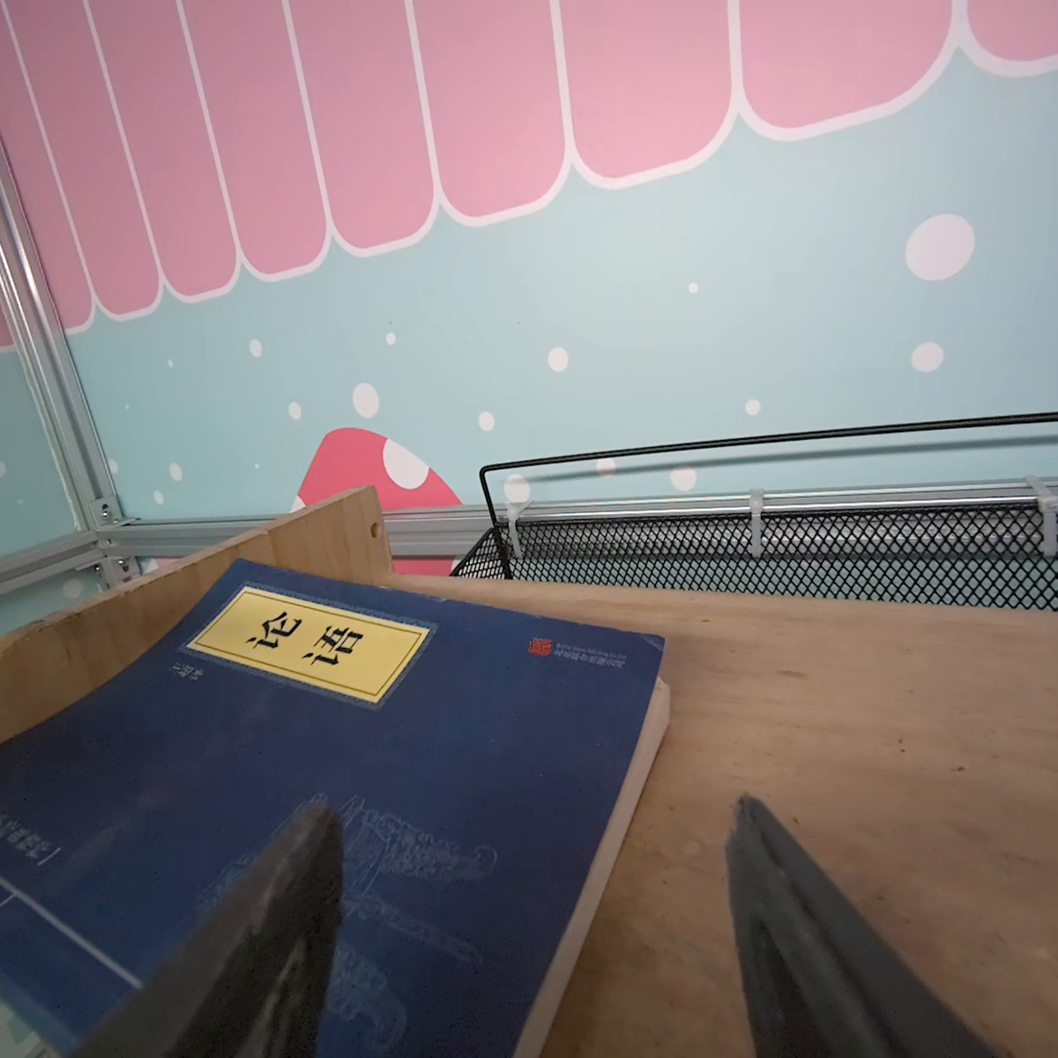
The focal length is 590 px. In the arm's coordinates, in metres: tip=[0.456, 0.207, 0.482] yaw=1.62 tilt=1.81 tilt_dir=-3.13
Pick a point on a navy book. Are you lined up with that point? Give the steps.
Navy book: pixel (473, 725)
Going straight down, the gripper lands at: (553, 1018)
Error right in the picture ~ -0.017 m
Error up in the picture ~ 0.065 m
Picture right, in the arm's axes = (cos(yaw), sin(yaw)) = (cos(1.62), sin(1.62)) = (-0.049, 0.999)
Picture up, in the arm's axes = (-sin(yaw), cos(yaw)) = (-0.999, -0.049)
Move = error right * picture right + error up * picture up = -0.017 * (-0.049, 0.999) + 0.065 * (-0.999, -0.049) = (-0.064, -0.020) m
Goal = tip + move = (0.456, 0.207) + (-0.064, -0.020) = (0.392, 0.187) m
Length of the move = sqrt((-0.064)**2 + (-0.020)**2) = 0.067 m
Lined up (within 0.02 m)? 0.067 >= 0.02, so no
